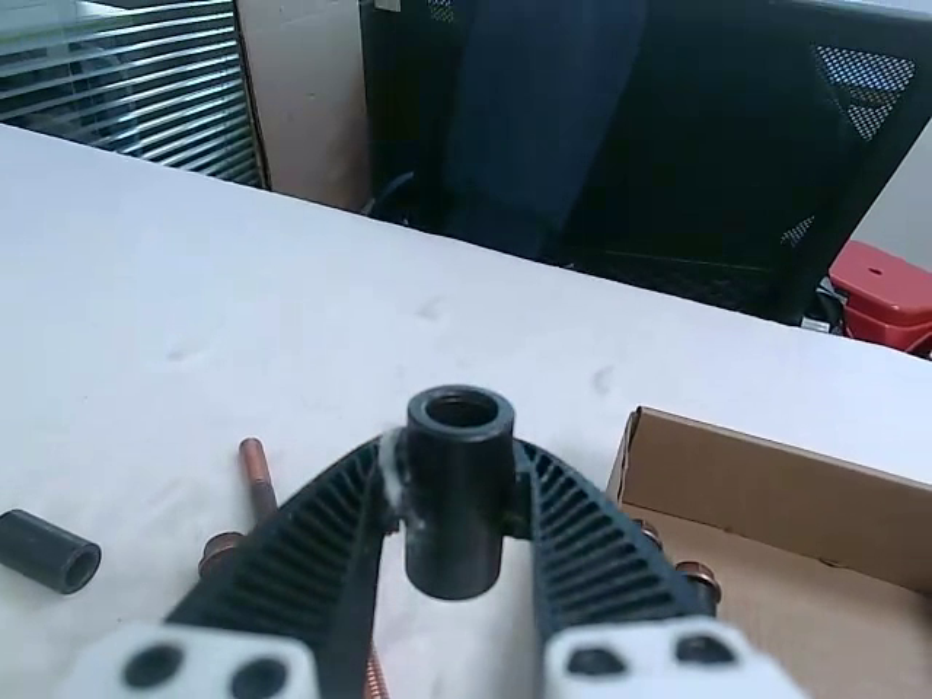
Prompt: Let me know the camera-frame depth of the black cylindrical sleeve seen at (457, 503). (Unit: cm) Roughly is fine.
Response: The black cylindrical sleeve seen at (457, 503) sits about 11 cm away.

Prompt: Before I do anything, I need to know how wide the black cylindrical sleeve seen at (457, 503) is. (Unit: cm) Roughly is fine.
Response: Best guess: 2 cm.

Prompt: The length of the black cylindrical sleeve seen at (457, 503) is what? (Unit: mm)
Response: Around 40 mm long.

